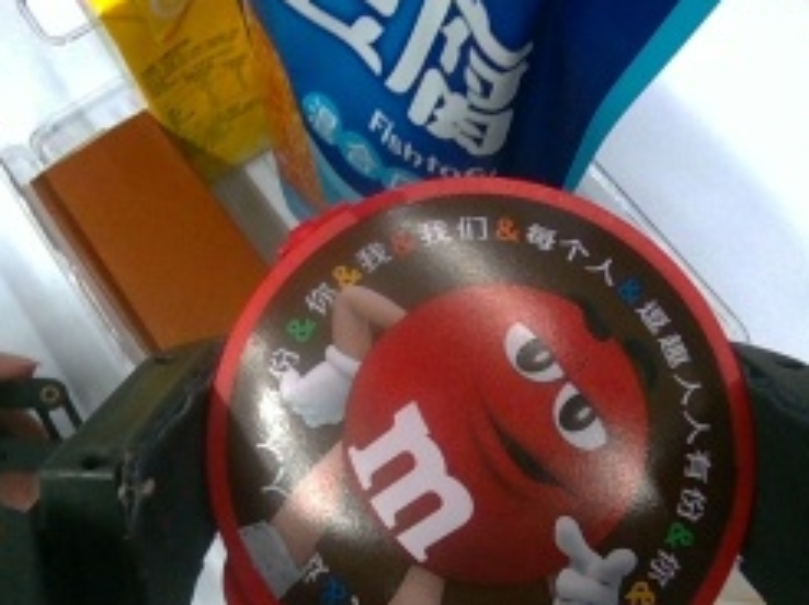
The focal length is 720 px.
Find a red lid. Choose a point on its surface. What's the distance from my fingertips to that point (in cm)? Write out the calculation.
Where the fingertips would meet: at (450, 396), depth ≈ 11.2 cm
Red lid: at (485, 432), depth ≈ 8.4 cm
Forward = object depth - fingertip depth = 8.4 - 11.2 = -2.8 cm
Right of the fingertips ≈ 0.2 cm
Down from the fingertips ≈ 0.3 cm
Straight-line distance = √(forward² + right² + down²) = √((-2.8)² + 0.2² + 0.3²) = 2.8 cm
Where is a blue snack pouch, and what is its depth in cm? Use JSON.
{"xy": [455, 67], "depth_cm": 15.0}
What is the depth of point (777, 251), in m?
0.301
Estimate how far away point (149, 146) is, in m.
0.248
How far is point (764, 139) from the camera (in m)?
0.315
